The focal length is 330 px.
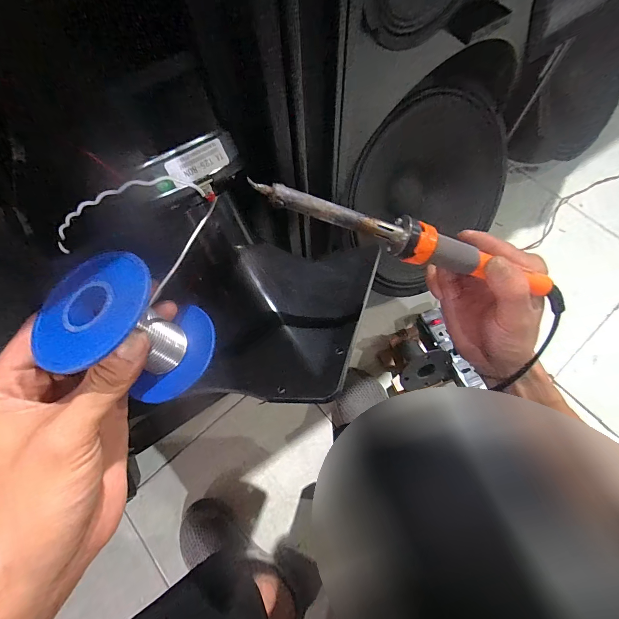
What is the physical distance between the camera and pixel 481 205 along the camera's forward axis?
2.168 ft

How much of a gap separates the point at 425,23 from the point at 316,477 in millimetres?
688

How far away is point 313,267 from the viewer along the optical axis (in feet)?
0.971

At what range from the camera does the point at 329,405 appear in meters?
0.667

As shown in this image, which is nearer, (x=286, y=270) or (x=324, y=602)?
(x=286, y=270)

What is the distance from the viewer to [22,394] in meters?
0.164

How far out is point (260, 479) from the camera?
2.096 ft

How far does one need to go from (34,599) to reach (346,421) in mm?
554

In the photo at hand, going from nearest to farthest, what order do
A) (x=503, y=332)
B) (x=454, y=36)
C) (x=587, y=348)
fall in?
(x=503, y=332), (x=454, y=36), (x=587, y=348)

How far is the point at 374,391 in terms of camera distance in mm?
647

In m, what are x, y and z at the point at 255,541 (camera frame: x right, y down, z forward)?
(-0.096, 0.416, 0.596)

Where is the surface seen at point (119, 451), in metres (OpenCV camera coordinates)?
(-0.112, 0.084, 0.197)

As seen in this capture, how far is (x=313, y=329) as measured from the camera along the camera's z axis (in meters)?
0.242

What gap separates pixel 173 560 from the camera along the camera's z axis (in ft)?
1.924

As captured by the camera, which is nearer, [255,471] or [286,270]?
[286,270]

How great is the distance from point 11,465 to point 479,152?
722 mm

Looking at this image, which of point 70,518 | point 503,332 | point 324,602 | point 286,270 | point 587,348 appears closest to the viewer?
point 70,518

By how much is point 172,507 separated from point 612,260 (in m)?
1.131

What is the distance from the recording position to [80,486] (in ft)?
0.491

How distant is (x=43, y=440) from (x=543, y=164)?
1.058m

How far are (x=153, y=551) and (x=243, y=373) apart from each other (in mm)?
572

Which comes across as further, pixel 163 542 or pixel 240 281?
pixel 163 542

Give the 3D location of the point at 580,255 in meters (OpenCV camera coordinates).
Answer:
(0.676, -0.136, 0.831)
